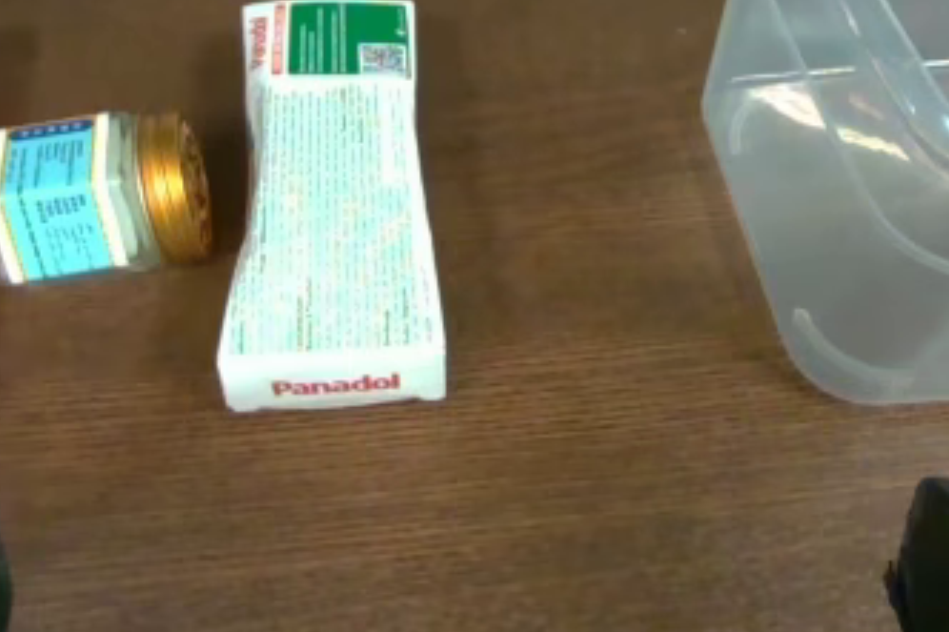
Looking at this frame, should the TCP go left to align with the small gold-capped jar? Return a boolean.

true

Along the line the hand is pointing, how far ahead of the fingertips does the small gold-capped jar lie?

about 12.9 cm

